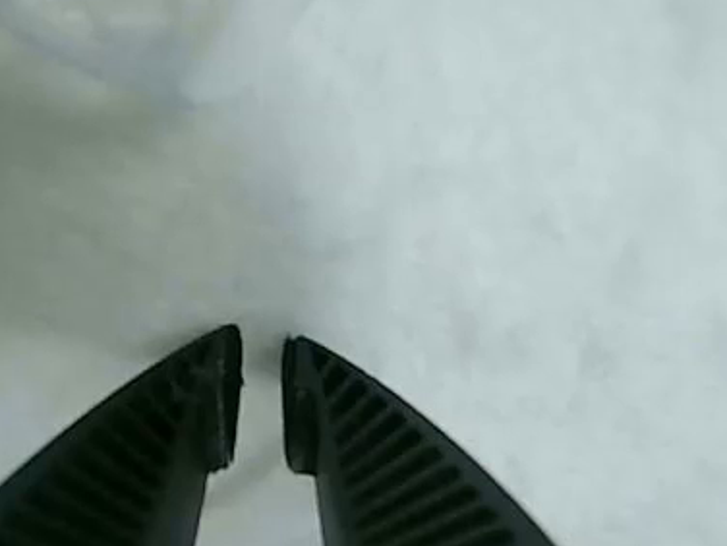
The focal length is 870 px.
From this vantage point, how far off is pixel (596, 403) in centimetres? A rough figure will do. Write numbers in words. Fourteen centimetres
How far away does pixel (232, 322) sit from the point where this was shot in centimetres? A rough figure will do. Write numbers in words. Fourteen centimetres
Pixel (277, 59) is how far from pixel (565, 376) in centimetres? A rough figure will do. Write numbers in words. Seven centimetres
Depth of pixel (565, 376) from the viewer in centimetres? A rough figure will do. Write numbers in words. Fourteen centimetres
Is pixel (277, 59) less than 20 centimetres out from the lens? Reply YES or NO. YES
